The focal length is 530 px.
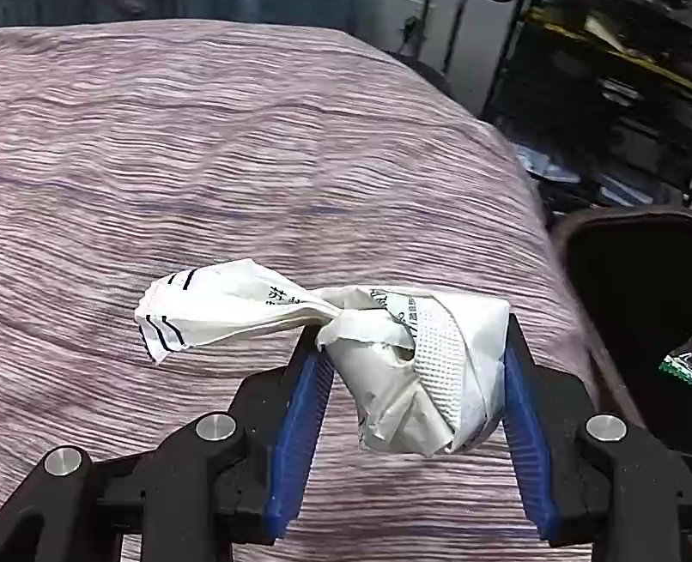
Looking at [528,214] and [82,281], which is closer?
[82,281]

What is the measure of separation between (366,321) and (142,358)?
179mm

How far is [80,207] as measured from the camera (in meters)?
0.269

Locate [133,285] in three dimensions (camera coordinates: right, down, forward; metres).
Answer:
(-0.111, 0.005, 0.259)

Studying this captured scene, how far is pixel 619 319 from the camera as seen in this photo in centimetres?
46.6

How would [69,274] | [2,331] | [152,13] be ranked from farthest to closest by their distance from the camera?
[152,13], [69,274], [2,331]

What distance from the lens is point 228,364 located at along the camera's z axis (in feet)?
0.810

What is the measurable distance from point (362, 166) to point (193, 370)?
13.7cm

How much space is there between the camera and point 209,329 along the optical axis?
10.6 centimetres

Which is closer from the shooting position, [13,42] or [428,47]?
[13,42]

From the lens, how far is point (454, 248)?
0.249m

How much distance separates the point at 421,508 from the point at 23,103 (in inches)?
14.35

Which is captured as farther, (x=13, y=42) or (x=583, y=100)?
(x=583, y=100)

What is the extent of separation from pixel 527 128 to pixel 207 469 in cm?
75.5

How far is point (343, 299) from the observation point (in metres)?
0.115

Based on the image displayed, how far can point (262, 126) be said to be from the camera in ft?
0.973

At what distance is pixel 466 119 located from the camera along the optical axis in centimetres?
32.9

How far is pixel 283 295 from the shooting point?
11.1cm

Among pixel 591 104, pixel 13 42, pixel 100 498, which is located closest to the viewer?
pixel 100 498

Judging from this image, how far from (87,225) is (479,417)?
241mm

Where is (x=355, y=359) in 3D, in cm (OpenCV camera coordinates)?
(0.2, 1.6, 10.8)

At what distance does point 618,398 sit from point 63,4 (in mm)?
919

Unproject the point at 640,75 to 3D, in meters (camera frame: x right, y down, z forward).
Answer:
(0.379, -0.258, 0.565)
